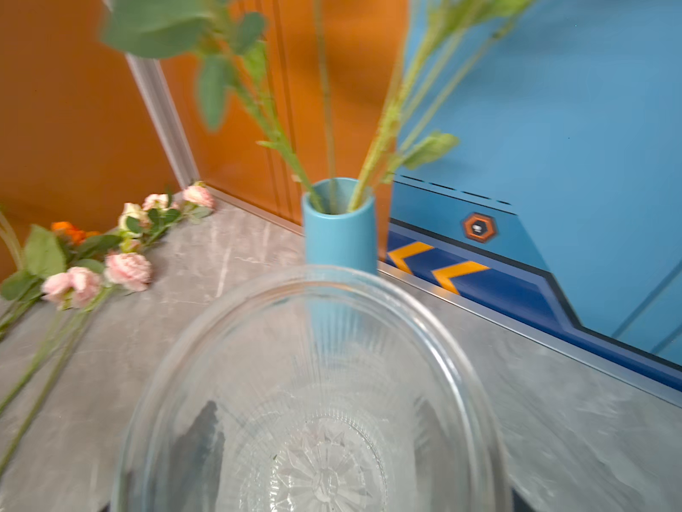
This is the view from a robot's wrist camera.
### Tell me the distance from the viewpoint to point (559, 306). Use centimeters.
Its depth is about 42.0 centimeters.

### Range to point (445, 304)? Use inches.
The depth is 18.3 inches.

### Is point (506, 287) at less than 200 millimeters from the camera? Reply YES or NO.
NO.

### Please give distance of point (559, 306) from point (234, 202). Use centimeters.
~67.0 centimeters

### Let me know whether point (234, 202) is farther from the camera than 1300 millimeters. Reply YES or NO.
NO.

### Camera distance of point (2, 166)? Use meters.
The depth is 0.489 meters.

